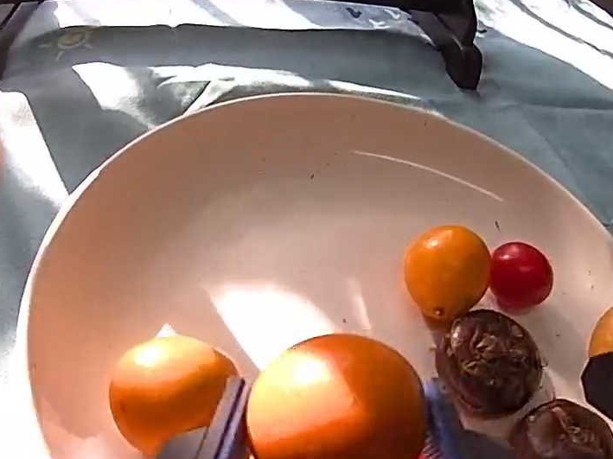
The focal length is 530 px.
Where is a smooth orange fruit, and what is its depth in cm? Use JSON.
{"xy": [336, 411], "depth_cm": 9.6}
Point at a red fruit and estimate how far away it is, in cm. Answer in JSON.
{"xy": [519, 270], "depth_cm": 21.8}
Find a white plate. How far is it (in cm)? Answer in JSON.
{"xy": [255, 227], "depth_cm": 23.2}
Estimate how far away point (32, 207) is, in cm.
21.9
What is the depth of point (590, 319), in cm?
23.0
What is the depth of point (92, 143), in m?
0.249
